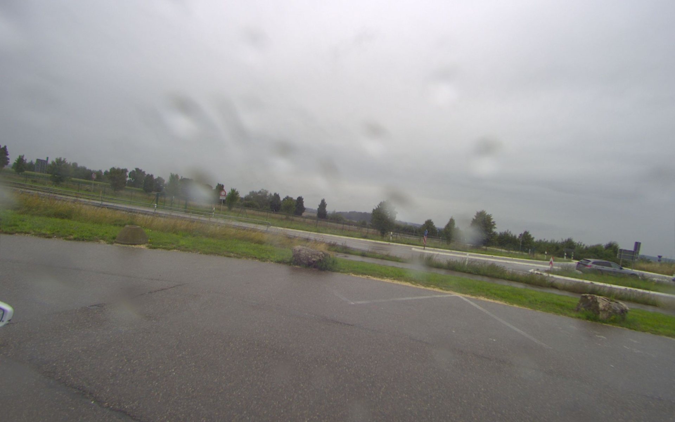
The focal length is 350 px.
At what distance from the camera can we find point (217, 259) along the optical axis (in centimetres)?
849

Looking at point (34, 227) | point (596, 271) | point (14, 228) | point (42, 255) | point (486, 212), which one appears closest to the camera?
point (42, 255)

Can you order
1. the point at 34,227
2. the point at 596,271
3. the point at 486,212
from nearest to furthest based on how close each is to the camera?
the point at 34,227, the point at 596,271, the point at 486,212

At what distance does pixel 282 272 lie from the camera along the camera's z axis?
25.9ft

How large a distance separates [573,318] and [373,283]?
163 inches

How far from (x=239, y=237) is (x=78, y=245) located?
15.3 ft

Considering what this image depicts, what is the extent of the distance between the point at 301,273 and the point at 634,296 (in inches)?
760

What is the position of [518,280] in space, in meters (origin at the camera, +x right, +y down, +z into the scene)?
(10.33, 3.33, 20.04)

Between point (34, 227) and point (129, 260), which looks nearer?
point (129, 260)

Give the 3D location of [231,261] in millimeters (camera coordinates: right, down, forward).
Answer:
(-2594, 943, 8347)

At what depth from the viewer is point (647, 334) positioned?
644 cm

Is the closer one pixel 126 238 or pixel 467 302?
pixel 467 302

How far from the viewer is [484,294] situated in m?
8.27

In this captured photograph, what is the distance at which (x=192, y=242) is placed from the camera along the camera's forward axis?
10002 millimetres

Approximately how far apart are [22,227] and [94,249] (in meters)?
2.46

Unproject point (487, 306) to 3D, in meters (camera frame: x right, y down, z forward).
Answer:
(3.01, 1.68, 7.06)

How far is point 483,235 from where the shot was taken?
4887 centimetres

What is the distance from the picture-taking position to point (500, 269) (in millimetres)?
21033

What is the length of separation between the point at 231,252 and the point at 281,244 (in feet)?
9.29

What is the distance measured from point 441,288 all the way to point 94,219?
35.0 feet

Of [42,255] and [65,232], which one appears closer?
[42,255]

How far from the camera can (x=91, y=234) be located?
8.96 m

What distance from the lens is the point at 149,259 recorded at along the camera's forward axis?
7.35 m
